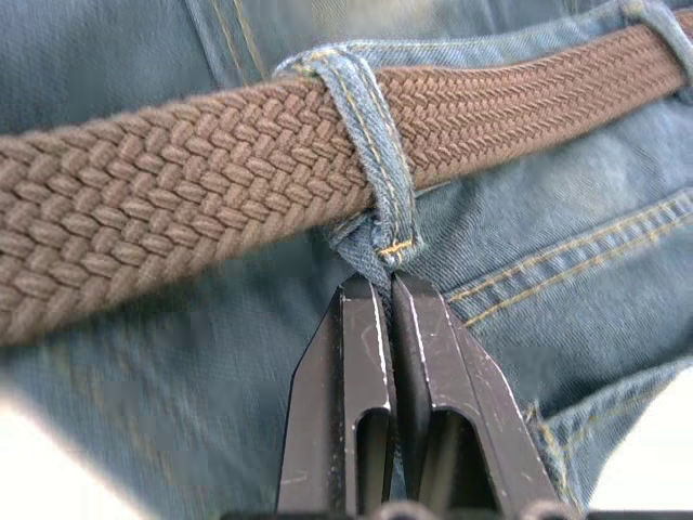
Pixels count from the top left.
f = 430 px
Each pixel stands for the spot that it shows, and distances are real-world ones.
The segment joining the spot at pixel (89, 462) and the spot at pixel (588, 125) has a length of 15.3cm.
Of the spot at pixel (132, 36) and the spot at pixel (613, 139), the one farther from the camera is the spot at pixel (613, 139).
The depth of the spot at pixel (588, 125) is 12.9cm.
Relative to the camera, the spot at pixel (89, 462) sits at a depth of 7.7cm.
